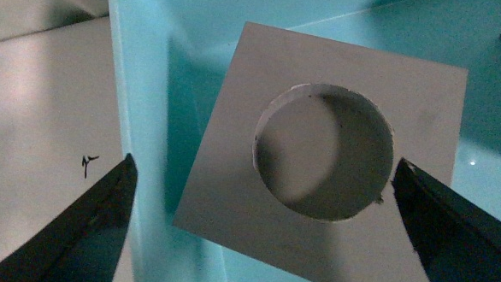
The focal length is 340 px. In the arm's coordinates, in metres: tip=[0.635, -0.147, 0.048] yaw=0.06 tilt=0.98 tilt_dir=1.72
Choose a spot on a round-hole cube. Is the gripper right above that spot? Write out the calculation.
Round-hole cube: at (321, 163)
Going straight down, the gripper lands at: (259, 180)
Offset right in the picture ≈ 0.023 m
Offset up in the picture ≈ 0.007 m
Picture right, in the arm's axes = (cos(yaw), sin(yaw)) = (cos(0.06), sin(0.06)) = (0.998, 0.060)
Picture up, in the arm's axes = (-sin(yaw), cos(yaw)) = (-0.060, 0.998)
Move = offset right · picture right + offset up · picture up = 0.023 · (0.998, 0.060) + 0.007 · (-0.060, 0.998) = (0.023, 0.008) m
Goal = tip + move = (0.635, -0.147) + (0.023, 0.008) = (0.658, -0.139) m
Length of the move = √(0.023² + 0.008²) = 0.024 m
Lined up (within 0.02 m)? 0.024 ≥ 0.02, so no
